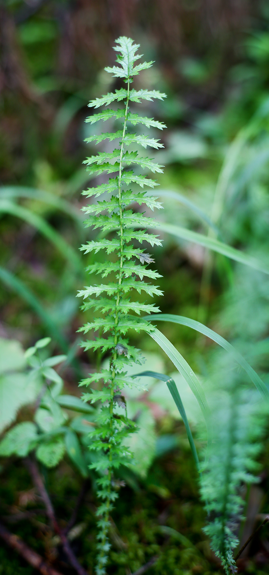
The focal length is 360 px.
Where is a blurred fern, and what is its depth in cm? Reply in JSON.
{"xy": [230, 459], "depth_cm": 14.0}
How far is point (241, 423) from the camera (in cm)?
14.1
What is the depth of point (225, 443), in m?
0.14
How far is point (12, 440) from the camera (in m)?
0.19
